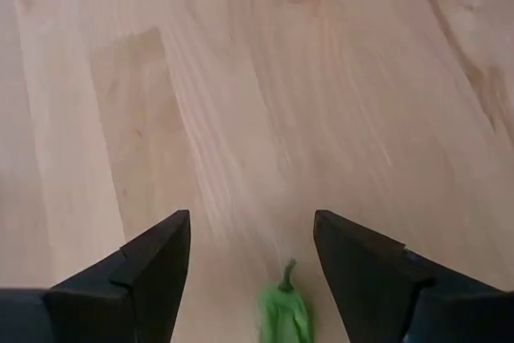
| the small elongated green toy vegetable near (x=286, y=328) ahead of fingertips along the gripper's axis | 0.009 m |
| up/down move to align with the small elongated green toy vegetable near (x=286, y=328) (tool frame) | Down: 0.055 m |
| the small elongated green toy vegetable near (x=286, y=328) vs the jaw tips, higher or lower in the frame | Lower |
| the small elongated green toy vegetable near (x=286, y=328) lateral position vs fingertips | Right: 0.016 m |
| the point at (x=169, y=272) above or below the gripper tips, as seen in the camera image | Below |
